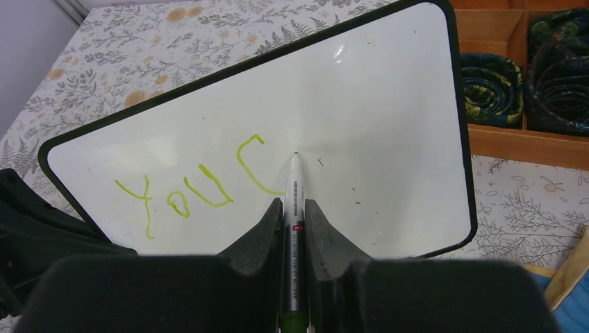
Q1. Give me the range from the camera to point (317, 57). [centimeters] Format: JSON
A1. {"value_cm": 19}

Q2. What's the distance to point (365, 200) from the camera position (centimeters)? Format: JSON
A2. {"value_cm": 24}

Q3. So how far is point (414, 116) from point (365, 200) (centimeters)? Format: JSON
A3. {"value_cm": 7}

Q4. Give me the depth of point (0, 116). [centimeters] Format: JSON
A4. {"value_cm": 55}

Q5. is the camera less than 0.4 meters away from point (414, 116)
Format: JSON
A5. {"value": true}

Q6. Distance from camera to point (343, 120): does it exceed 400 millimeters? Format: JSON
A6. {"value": false}

